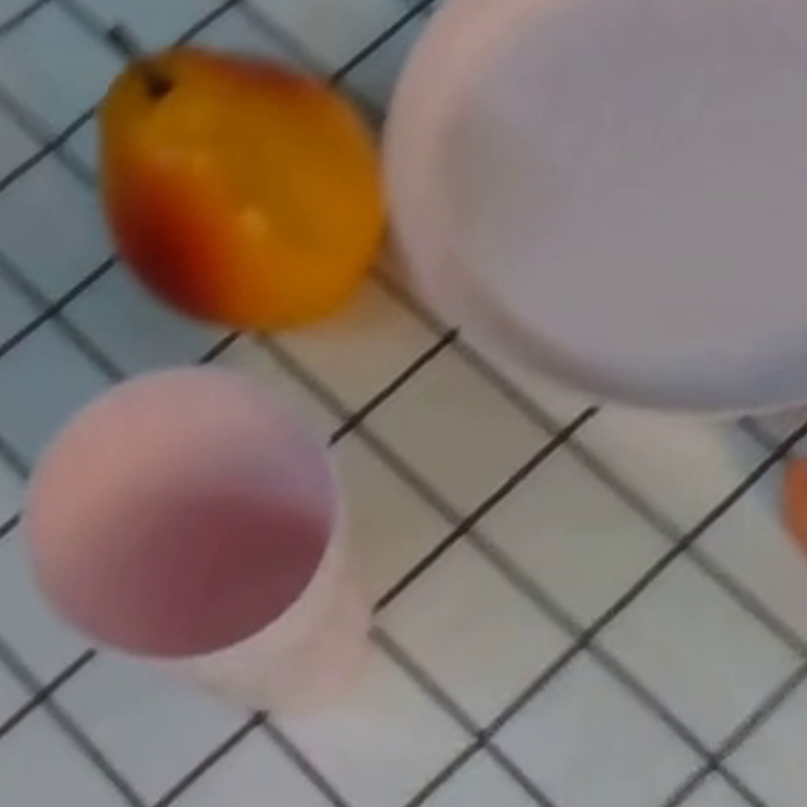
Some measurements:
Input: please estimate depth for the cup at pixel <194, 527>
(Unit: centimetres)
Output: It's about 44.3 centimetres away.
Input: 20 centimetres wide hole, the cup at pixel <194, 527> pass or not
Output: Yes.
